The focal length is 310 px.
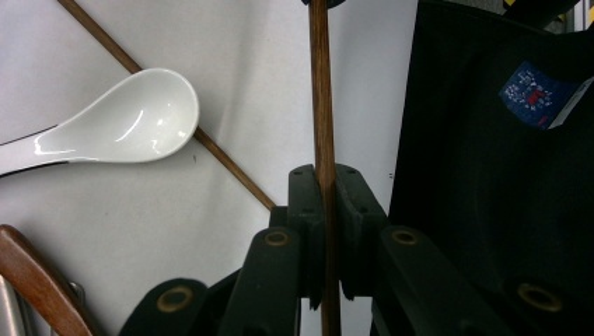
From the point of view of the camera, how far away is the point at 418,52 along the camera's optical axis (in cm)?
24.1

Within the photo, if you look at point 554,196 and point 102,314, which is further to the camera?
point 554,196

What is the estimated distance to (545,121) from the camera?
0.706ft

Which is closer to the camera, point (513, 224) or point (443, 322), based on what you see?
point (443, 322)

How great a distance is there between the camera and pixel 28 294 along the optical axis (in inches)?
5.21

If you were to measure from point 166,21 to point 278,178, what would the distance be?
0.355 feet

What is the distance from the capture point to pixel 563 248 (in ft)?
0.601

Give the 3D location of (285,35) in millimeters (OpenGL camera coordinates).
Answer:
(-7, 77, -176)

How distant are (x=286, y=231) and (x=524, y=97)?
0.237 m

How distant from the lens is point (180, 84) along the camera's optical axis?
0.467ft

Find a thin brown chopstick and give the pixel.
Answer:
[321,84]

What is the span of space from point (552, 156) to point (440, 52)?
11.0 centimetres

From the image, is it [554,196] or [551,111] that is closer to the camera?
[554,196]

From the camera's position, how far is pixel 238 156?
6.39 inches

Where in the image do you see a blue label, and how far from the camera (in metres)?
(535, 95), 0.224 metres

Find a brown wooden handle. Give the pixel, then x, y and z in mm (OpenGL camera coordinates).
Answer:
[27, 273], at (-118, -46, -133)

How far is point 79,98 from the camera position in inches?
6.19

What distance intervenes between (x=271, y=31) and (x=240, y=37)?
0.059 feet

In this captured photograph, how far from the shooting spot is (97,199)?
15.1cm

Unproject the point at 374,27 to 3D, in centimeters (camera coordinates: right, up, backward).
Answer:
(4.7, 8.6, -18.4)

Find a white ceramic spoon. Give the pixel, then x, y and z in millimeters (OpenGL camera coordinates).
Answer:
(132, 119), at (-80, 24, -146)
